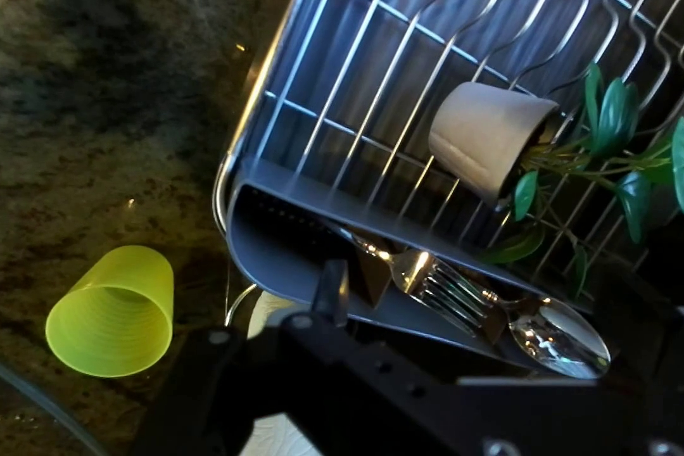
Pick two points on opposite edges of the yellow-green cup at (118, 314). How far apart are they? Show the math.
True size: about 7.7 cm
Opposite edges: (81, 278), (161, 357)
Size in the image = sqrt((161 - 81)^2 + (357 - 278)^2) = 112 px
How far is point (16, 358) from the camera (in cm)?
39.6
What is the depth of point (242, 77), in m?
0.349
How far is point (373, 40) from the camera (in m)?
0.327
